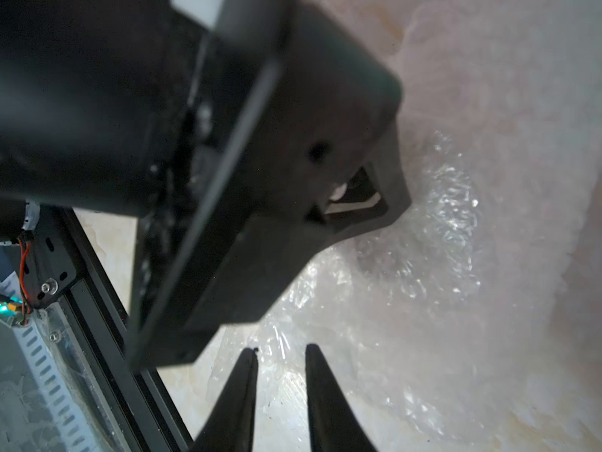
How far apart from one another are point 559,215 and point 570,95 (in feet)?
0.27

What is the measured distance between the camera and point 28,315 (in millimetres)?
251

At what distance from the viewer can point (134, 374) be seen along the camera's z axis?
0.25m

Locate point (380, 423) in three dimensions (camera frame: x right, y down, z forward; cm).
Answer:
(6.5, 15.2, 21.9)

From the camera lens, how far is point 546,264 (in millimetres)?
202

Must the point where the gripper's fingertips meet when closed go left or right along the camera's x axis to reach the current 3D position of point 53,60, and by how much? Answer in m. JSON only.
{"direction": "left", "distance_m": 0.031}

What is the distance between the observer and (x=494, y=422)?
0.680 ft

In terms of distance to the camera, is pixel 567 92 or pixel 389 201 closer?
pixel 389 201

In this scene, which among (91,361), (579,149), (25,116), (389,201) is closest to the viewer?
(25,116)

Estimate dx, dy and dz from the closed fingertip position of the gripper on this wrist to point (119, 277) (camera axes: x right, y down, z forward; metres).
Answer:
(-0.179, 0.001, 0.150)

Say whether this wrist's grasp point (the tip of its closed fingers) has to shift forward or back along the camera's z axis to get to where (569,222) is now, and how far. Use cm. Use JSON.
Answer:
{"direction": "forward", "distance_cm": 10.4}

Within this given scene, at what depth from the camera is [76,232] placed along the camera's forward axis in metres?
0.25

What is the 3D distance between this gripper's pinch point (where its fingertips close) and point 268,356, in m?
0.15

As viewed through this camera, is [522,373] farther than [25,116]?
Yes

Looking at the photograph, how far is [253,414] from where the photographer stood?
0.09m

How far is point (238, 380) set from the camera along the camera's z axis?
0.08 metres

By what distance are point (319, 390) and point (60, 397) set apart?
0.34 meters

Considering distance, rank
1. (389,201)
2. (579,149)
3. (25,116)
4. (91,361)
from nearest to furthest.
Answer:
(25,116)
(389,201)
(579,149)
(91,361)

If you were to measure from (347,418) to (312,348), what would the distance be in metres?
0.03

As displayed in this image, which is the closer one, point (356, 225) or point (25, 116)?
point (25, 116)

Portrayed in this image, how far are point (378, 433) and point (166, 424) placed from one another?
0.20 meters

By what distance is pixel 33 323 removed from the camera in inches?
10.00

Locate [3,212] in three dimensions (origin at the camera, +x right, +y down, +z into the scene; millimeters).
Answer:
(-282, -12, 217)

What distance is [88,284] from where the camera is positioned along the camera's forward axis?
0.25 m

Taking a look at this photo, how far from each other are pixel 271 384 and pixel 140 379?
0.14 metres

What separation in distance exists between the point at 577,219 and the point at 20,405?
1.782ft

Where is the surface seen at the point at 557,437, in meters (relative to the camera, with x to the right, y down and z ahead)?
(0.183, 0.141, 0.202)
